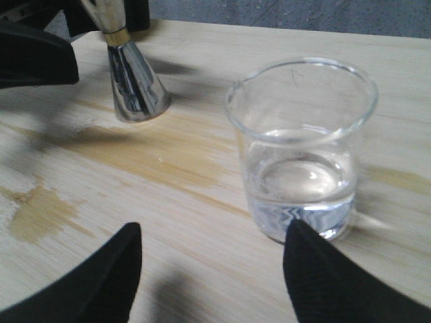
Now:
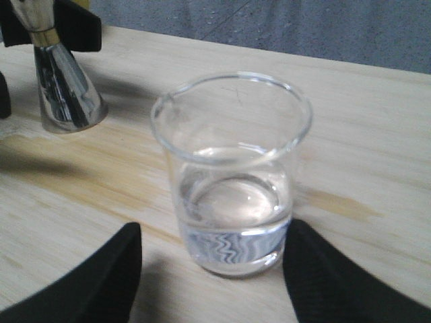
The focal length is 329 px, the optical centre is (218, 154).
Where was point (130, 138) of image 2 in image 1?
[193, 124]
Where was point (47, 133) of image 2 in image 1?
[120, 123]
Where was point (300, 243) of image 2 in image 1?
on the gripper
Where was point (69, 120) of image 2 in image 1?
[139, 110]
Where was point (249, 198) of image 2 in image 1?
[313, 175]
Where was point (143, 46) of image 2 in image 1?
[196, 37]
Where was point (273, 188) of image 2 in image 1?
[337, 166]
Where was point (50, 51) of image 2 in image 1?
[121, 49]
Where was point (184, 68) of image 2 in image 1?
[238, 55]
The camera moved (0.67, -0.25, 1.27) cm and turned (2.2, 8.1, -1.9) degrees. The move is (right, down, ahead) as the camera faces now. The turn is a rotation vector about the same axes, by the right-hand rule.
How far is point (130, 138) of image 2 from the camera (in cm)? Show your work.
In image 1: (193, 124)
Lens distortion: small
Corrected for the turn = (193, 124) rotated by (-2.2, -8.1, 1.9) degrees = (146, 135)
Disparity in x = 146 - 130 = 16 px
Pixels from centre = 146 - 218 = -72 px
Depth = (focal length * move right - pixels from centre * move ahead) / disparity = (329 * 0.67 - (-72) * 1.27) / 16 = (220.43 - (-91.44)) / 16 = 311.87 / 16 = 19.5 cm
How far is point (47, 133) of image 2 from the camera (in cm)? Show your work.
In image 1: (120, 123)
Lens distortion: small
Corrected for the turn = (120, 123) rotated by (-2.2, -8.1, 1.9) degrees = (68, 130)
Disparity in x = 68 - 47 = 21 px
Pixels from centre = 68 - 218 = -150 px
Depth = (focal length * move right - pixels from centre * move ahead) / disparity = (329 * 0.67 - (-150) * 1.27) / 21 = (220.43 - (-190.5)) / 21 = 410.93 / 21 = 19.6 cm
